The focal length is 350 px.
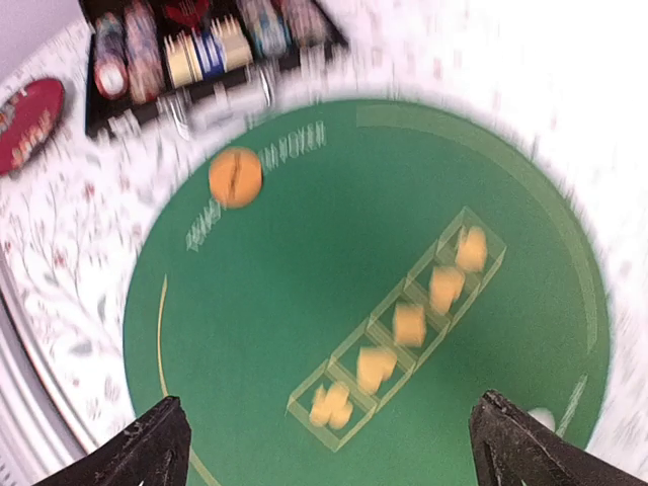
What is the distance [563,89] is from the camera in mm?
378

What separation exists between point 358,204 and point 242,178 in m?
0.107

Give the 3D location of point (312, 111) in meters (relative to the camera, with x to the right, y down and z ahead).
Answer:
(-0.013, -0.130, 0.332)

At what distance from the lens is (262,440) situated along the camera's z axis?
0.778 feet

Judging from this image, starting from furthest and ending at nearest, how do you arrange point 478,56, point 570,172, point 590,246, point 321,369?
point 478,56 > point 570,172 > point 590,246 > point 321,369

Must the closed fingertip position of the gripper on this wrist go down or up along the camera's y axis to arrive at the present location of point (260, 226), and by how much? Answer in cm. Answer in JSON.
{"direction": "up", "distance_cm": 6.5}

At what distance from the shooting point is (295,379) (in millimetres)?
254

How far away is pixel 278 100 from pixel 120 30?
0.798 ft

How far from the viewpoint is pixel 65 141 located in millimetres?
315

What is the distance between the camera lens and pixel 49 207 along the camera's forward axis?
0.949 ft

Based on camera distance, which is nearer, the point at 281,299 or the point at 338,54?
the point at 281,299

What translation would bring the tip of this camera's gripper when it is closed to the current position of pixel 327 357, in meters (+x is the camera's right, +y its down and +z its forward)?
(0.000, 0.040, 0.167)

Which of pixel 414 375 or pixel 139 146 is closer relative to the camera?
pixel 414 375

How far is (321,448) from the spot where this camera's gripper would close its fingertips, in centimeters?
18.1

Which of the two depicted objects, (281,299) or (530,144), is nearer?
(281,299)

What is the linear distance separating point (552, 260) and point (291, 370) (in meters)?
0.270

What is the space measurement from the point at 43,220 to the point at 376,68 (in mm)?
409

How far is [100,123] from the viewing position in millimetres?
284

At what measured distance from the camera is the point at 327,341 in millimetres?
264

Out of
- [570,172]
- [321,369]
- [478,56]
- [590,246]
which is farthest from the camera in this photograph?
[478,56]

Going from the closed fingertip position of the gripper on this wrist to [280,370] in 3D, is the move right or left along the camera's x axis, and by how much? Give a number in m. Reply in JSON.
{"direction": "left", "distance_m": 0.036}

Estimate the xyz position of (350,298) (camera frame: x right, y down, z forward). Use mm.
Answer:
(21, 46, 276)

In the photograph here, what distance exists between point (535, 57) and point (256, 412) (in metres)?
0.565

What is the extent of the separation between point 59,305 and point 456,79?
495 mm

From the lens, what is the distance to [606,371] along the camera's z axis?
26.0 cm

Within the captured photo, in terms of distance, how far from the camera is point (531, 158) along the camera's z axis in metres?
0.333

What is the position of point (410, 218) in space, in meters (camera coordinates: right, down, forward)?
(0.076, -0.020, 0.300)
